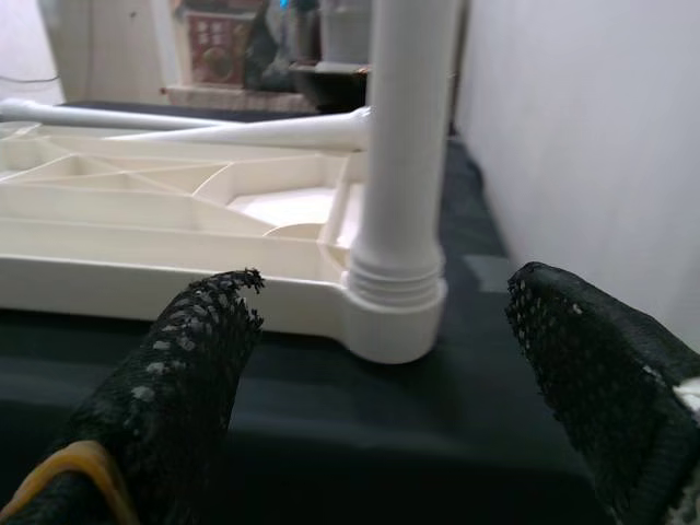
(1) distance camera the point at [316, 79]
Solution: Somewhere near 874 mm.
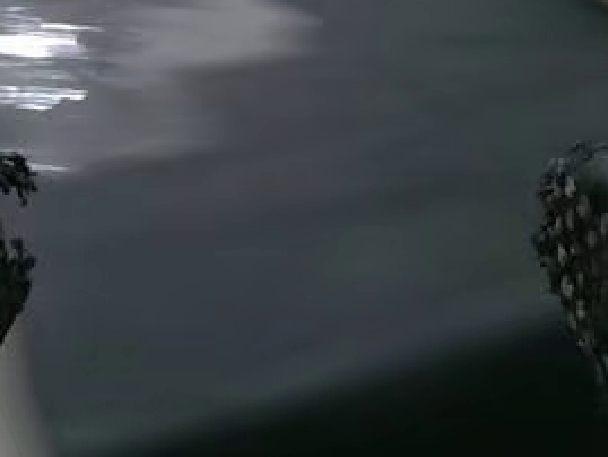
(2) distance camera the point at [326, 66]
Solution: Somewhere near 298 mm.
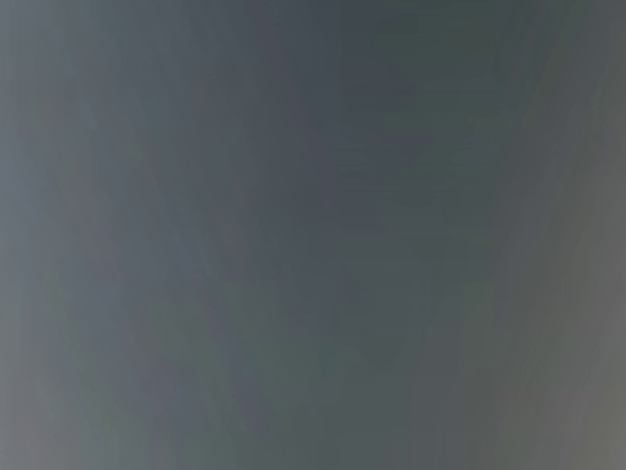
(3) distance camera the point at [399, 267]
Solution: Somewhere near 47 mm.
